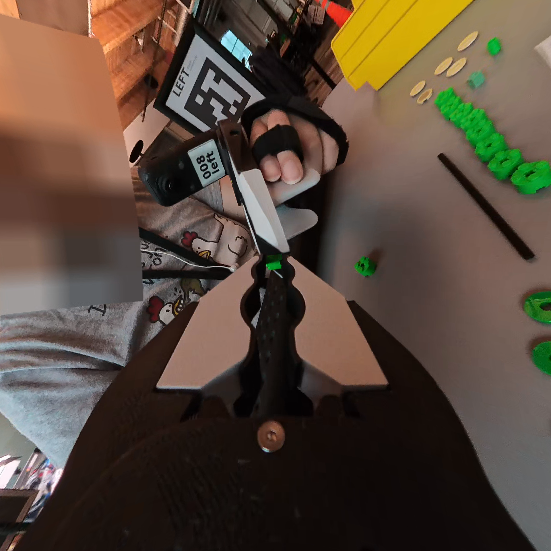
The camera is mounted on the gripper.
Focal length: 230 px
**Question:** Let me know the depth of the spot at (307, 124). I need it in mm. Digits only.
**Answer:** 201

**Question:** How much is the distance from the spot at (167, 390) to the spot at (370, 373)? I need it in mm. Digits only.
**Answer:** 57

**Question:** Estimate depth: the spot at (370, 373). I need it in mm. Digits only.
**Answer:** 67

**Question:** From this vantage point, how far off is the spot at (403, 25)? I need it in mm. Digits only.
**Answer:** 298

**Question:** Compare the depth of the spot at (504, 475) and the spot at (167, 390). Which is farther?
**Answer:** spot at (504, 475)

